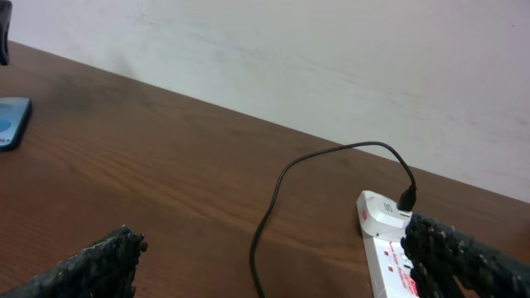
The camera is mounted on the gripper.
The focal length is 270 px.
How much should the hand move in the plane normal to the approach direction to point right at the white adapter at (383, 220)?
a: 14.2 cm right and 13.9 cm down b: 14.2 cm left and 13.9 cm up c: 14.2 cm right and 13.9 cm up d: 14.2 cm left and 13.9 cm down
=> a
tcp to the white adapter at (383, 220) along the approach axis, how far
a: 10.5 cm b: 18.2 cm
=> b
